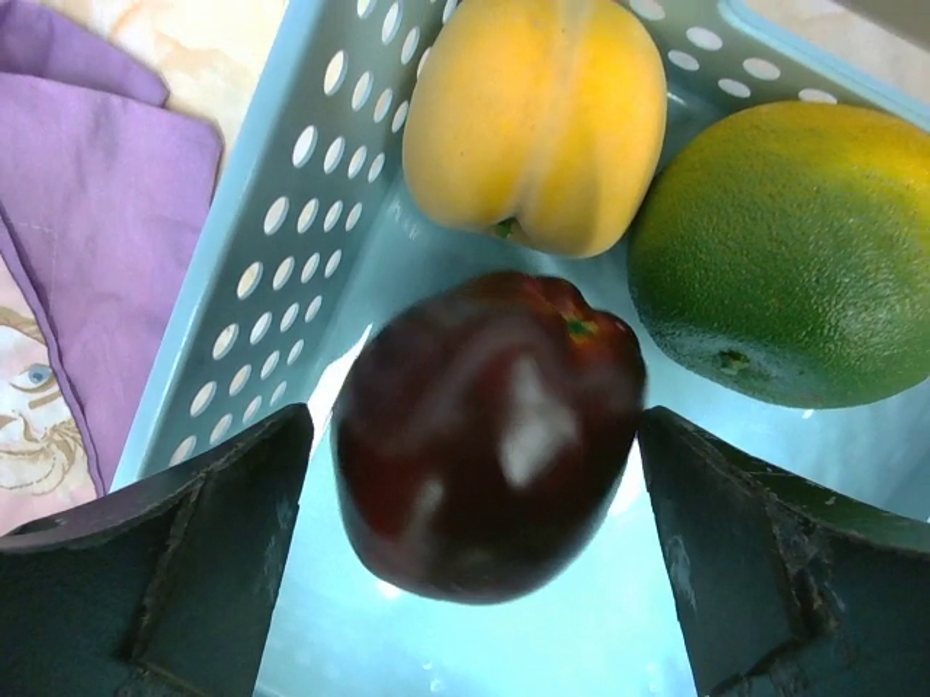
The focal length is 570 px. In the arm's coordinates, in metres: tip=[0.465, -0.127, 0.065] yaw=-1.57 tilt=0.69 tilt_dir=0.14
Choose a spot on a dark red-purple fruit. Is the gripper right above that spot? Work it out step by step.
Dark red-purple fruit: pixel (487, 436)
Spot straight below the gripper: (476, 422)
Gap right in the picture ~ 0.007 m
Gap up in the picture ~ 0.008 m (measured in the arm's xy plane; from this camera angle, the point appears below the landing spot)
Picture right, in the arm's axes = (cos(yaw), sin(yaw)) = (cos(-1.57), sin(-1.57)) = (0.001, -1.000)
Picture up, in the arm's axes = (-sin(yaw), cos(yaw)) = (1.000, 0.001)
Move = gap right * picture right + gap up * picture up = 0.007 * (0.001, -1.000) + 0.008 * (1.000, 0.001) = (0.008, -0.007) m
New position = tip + move = (0.465, -0.127) + (0.008, -0.007) = (0.473, -0.134) m
Length of the move = sqrt(0.008**2 + (-0.007)**2) = 0.011 m
Lined up (within 0.02 m)? 0.011 < 0.02, so yes
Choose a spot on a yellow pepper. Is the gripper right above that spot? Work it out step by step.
Yellow pepper: pixel (531, 124)
Spot straight below the gripper: (476, 422)
Gap right in the picture ~ 0.015 m
Gap up in the picture ~ 0.070 m
Picture right, in the arm's axes = (cos(yaw), sin(yaw)) = (cos(-1.57), sin(-1.57)) = (0.001, -1.000)
Picture up, in the arm's axes = (-sin(yaw), cos(yaw)) = (1.000, 0.001)
Move = gap right * picture right + gap up * picture up = 0.015 * (0.001, -1.000) + 0.070 * (1.000, 0.001) = (0.070, -0.015) m
New position = tip + move = (0.465, -0.127) + (0.070, -0.015) = (0.535, -0.142) m
Length of the move = sqrt(0.070**2 + (-0.015)**2) = 0.072 m
Lined up (within 0.02 m)? 0.072 >= 0.02, so no
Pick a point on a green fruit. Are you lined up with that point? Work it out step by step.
Green fruit: pixel (792, 247)
Spot straight below the gripper: (476, 422)
Gap right in the picture ~ 0.066 m
Gap up in the picture ~ 0.045 m
Picture right, in the arm's axes = (cos(yaw), sin(yaw)) = (cos(-1.57), sin(-1.57)) = (0.001, -1.000)
Picture up, in the arm's axes = (-sin(yaw), cos(yaw)) = (1.000, 0.001)
Move = gap right * picture right + gap up * picture up = 0.066 * (0.001, -1.000) + 0.045 * (1.000, 0.001) = (0.045, -0.066) m
New position = tip + move = (0.465, -0.127) + (0.045, -0.066) = (0.510, -0.193) m
Length of the move = sqrt(0.045**2 + (-0.066)**2) = 0.080 m
Lined up (within 0.02 m)? 0.080 >= 0.02, so no
